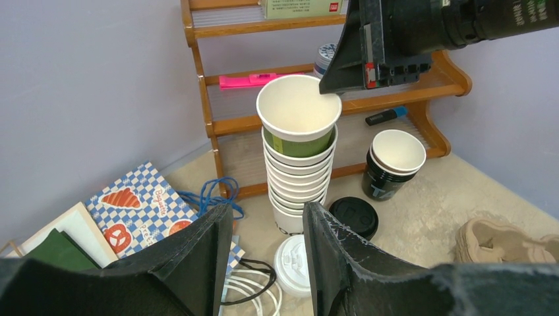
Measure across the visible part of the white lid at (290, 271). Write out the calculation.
Physical span ≈ 8.7 cm
Edge pixels: (287, 238), (294, 296)
Span in pixels = √((294 − 287)² + (296 − 238)²) = 58 px
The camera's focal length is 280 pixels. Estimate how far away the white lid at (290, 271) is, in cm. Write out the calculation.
Depth = focal length × physical span / span in pixels = 280 × 8.7 / 58 = 42.0 cm
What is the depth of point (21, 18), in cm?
32.0
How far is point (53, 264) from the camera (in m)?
0.42
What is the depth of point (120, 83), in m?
0.44
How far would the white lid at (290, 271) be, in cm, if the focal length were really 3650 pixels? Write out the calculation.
Depth = focal length × physical span / span in pixels = 3650 × 8.7 / 58 = 547.5 cm
